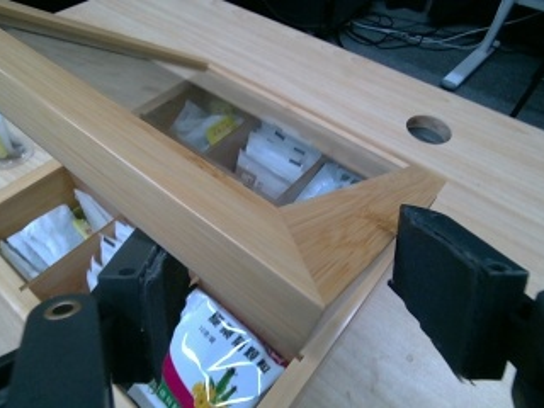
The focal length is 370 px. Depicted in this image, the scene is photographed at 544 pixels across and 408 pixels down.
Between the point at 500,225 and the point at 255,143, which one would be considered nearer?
the point at 255,143

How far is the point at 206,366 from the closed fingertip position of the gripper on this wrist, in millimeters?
113

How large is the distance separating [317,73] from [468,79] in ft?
5.196

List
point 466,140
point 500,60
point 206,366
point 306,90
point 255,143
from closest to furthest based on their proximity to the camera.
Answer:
1. point 206,366
2. point 255,143
3. point 466,140
4. point 306,90
5. point 500,60

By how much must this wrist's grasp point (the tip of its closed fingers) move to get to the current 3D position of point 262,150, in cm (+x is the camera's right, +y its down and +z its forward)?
(-1.3, -4.9, 17.9)

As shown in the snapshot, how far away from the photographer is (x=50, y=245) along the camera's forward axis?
24.2 centimetres

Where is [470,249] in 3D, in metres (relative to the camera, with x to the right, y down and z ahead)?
(0.039, 0.009, 0.075)

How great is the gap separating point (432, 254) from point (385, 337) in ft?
0.697

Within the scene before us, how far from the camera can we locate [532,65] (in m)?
1.845

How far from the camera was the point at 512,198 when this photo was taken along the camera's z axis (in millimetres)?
363

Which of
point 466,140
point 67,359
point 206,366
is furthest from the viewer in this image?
point 466,140

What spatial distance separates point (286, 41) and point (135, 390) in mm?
480

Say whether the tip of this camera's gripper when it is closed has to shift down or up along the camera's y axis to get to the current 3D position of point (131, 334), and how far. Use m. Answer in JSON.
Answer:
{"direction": "down", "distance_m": 0.018}

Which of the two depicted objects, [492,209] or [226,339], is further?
[492,209]

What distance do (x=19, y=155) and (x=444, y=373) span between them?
1.353 ft

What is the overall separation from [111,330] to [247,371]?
5.24 inches

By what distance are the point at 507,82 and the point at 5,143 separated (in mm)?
2012

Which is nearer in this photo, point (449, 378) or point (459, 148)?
point (449, 378)

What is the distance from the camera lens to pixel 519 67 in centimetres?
183.2

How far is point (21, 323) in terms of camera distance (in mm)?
259

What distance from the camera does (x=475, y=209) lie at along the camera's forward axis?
35.1 cm

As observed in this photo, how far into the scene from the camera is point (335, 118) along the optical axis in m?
0.426

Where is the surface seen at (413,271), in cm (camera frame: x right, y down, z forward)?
(3.4, 1.6, 8.9)

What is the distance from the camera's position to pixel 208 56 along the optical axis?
48.9 cm

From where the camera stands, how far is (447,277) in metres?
0.077

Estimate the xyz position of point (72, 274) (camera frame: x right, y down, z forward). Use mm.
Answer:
(-118, 42, 213)

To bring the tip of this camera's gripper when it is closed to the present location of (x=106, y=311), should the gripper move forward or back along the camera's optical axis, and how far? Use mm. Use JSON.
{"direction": "back", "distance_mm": 44}
